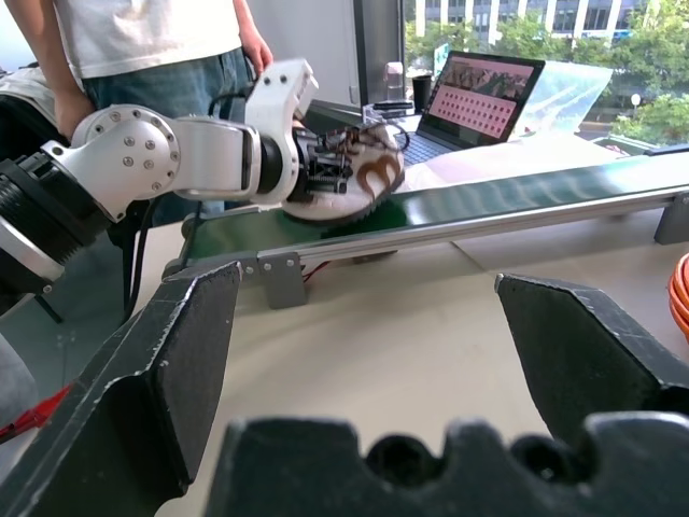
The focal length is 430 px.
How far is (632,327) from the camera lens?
0.221 feet

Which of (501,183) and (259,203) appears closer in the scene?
(259,203)

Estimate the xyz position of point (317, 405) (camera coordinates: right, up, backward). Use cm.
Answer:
(-1.7, -10.8, -30.8)

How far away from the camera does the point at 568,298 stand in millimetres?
76

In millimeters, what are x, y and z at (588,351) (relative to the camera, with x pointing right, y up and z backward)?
(42, -16, -71)

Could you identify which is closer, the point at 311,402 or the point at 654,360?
the point at 654,360

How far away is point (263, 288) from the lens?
0.433 m

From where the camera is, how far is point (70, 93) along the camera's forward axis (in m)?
0.856

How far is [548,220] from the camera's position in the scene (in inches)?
16.39

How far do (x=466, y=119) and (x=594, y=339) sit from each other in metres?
0.958

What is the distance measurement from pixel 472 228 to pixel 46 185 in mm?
339

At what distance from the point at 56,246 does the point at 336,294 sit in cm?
24.4

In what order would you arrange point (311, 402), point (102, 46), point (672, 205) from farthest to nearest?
point (102, 46)
point (672, 205)
point (311, 402)

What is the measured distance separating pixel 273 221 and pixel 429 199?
0.162 metres

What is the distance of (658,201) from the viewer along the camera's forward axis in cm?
43.1

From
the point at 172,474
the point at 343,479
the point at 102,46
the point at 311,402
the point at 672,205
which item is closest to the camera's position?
the point at 343,479

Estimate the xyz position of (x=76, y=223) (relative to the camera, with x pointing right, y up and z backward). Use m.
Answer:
(-0.151, 0.020, -0.241)

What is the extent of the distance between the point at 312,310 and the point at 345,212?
98 mm

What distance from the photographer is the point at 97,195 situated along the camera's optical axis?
9.57 inches

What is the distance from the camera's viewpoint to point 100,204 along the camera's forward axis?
24.6cm

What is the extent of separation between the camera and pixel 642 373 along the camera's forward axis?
6.0 cm

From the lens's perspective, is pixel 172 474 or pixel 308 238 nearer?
pixel 172 474
